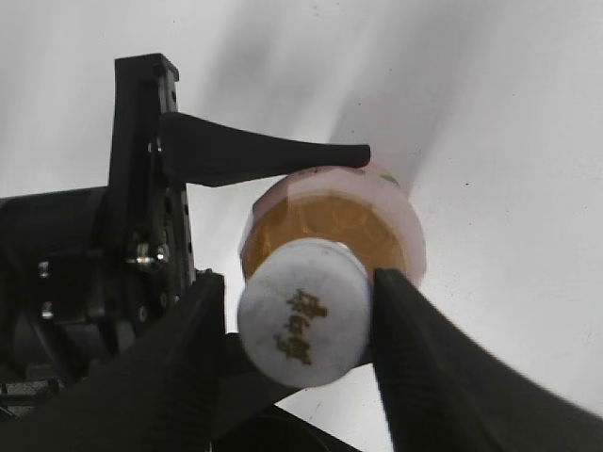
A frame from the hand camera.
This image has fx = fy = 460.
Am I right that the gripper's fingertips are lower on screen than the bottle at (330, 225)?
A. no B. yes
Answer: B
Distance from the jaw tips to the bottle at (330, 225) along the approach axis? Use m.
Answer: 0.021 m
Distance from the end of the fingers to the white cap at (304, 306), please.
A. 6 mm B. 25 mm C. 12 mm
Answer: B
